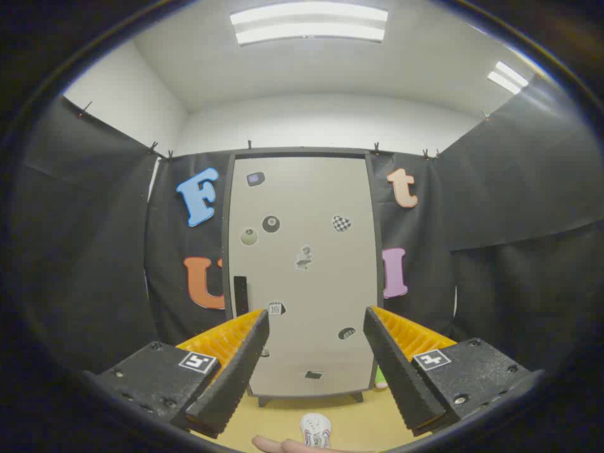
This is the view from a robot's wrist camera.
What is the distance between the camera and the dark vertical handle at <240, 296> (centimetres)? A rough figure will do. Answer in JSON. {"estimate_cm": 47}
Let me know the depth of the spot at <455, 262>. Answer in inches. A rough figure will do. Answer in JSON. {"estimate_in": 39}
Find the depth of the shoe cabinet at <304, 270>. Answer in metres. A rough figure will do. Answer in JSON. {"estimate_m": 0.49}
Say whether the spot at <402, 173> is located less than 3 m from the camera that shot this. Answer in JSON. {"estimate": true}
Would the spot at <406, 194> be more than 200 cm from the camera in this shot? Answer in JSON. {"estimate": false}
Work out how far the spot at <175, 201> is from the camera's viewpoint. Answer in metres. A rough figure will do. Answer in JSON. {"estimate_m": 1.25}
